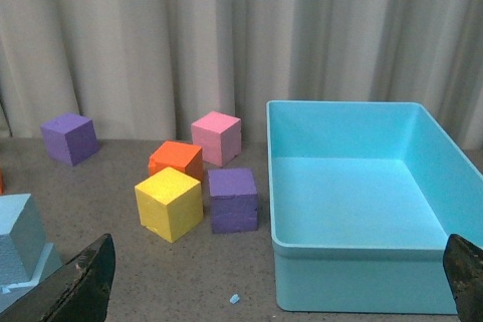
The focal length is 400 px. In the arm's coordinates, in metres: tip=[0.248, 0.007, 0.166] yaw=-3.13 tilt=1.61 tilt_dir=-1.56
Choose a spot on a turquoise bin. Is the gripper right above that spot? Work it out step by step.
Turquoise bin: pixel (374, 255)
Where the gripper would land: below the picture
Offset right in the picture ~ 0.105 m
Offset up in the picture ~ 0.192 m
Picture right, in the arm's axes = (cos(yaw), sin(yaw)) = (cos(-3.13), sin(-3.13)) = (-1.000, -0.012)
Picture up, in the arm's axes = (-sin(yaw), cos(yaw)) = (0.012, -1.000)
Move = offset right * picture right + offset up * picture up = 0.105 * (-1.000, -0.012) + 0.192 * (0.012, -1.000) = (-0.103, -0.193) m
Goal = tip + move = (0.248, 0.007) + (-0.103, -0.193) = (0.145, -0.186) m
Length of the move = sqrt((-0.103)**2 + (-0.193)**2) = 0.219 m
Lined up (within 0.02 m)? 0.219 >= 0.02, so no
